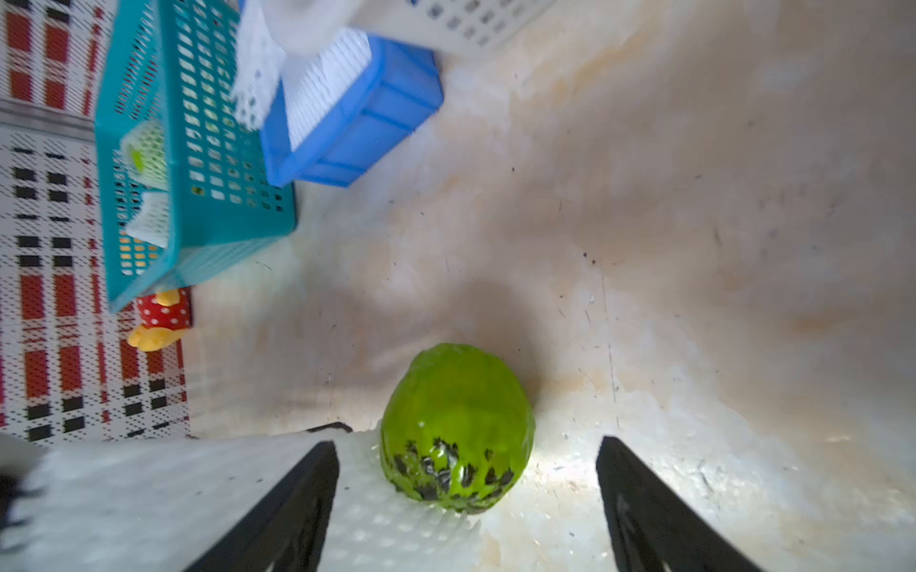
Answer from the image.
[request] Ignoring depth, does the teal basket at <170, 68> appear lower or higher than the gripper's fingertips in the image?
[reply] higher
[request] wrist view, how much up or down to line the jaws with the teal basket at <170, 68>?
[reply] up: 11.3 cm
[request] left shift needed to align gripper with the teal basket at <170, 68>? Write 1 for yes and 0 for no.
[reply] 1
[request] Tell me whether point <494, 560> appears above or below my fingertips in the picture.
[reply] below
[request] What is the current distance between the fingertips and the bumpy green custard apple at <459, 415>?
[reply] about 3.8 cm
